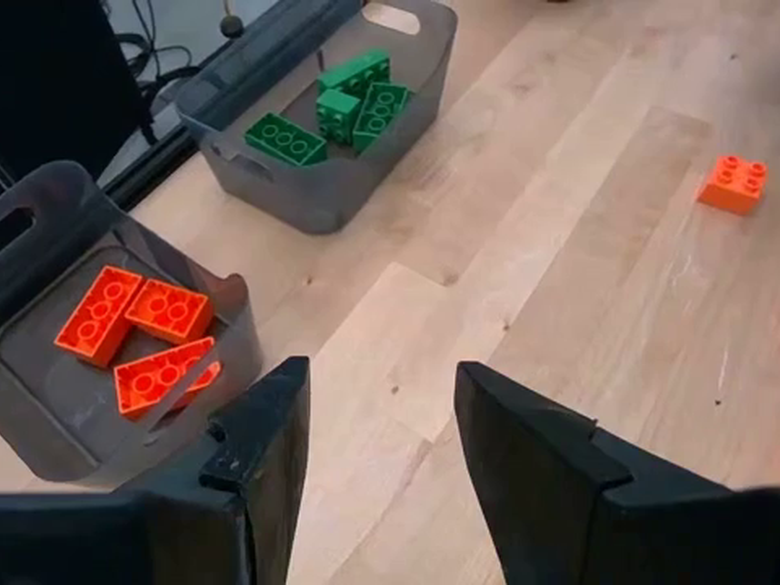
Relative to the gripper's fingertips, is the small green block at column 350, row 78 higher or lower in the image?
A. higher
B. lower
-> A
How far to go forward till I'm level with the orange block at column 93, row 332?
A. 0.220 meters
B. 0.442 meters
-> A
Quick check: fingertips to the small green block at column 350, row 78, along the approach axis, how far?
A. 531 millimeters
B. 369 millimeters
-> B
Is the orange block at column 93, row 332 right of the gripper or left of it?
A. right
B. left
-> B
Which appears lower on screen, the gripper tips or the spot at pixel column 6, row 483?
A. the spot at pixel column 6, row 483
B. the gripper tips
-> A
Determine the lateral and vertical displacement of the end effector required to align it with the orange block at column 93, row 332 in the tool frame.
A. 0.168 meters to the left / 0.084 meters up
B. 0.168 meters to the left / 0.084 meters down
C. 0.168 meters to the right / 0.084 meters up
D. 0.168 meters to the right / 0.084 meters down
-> B
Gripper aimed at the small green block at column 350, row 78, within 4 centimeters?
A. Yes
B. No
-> B
